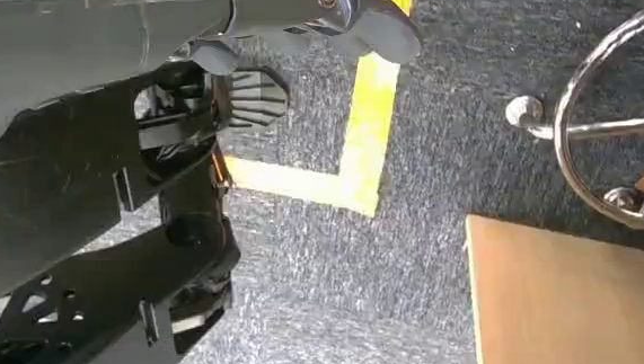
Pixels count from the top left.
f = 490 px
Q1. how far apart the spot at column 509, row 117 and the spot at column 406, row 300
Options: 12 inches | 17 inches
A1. 17 inches

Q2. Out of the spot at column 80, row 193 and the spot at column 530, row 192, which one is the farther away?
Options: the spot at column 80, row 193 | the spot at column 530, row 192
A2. the spot at column 530, row 192

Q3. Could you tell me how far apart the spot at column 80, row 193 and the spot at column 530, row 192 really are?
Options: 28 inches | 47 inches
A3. 28 inches

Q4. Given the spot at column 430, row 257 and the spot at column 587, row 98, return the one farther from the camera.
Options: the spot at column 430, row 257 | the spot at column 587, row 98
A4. the spot at column 430, row 257

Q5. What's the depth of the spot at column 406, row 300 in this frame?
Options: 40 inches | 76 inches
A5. 40 inches

